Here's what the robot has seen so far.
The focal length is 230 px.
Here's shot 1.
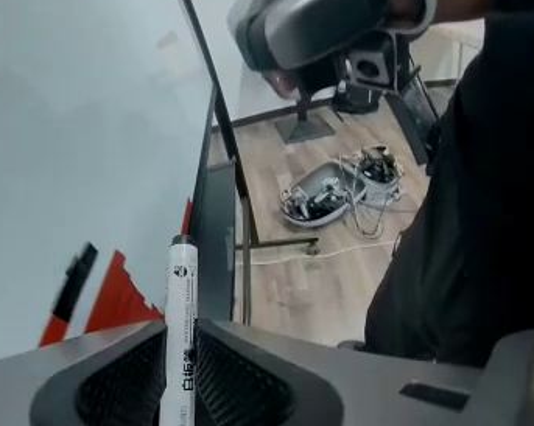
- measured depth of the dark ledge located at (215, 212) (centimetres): 25.4
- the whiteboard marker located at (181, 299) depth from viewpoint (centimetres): 11.3
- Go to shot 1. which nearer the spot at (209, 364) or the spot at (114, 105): spot at (209, 364)
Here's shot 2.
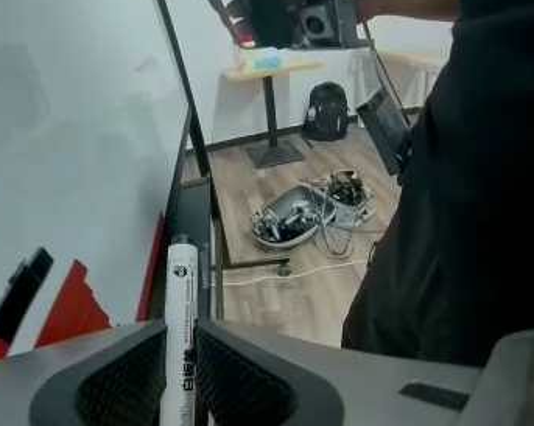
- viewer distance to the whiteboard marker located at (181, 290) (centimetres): 11.3
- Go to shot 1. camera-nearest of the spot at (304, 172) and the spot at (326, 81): spot at (326, 81)
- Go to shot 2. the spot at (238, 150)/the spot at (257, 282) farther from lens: spot at (238, 150)
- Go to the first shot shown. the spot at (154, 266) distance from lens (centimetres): 15.5
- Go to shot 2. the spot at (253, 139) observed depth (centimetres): 217.2
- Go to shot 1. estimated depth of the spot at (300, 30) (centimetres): 8.0
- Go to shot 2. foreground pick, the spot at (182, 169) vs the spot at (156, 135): spot at (156, 135)
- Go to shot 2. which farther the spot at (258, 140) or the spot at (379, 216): spot at (258, 140)
